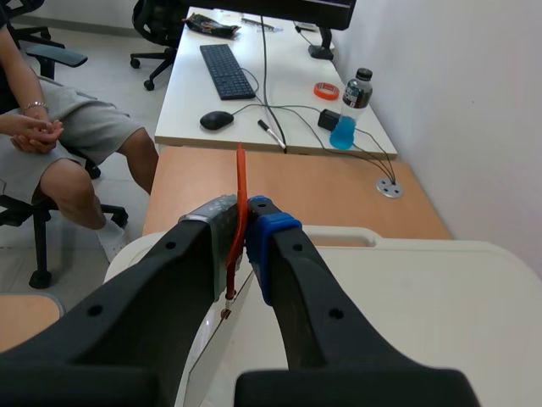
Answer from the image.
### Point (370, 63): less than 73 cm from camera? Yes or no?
No.

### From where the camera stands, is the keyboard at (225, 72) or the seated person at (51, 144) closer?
seated person

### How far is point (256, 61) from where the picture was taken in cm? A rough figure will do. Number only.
125

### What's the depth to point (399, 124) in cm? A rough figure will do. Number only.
101

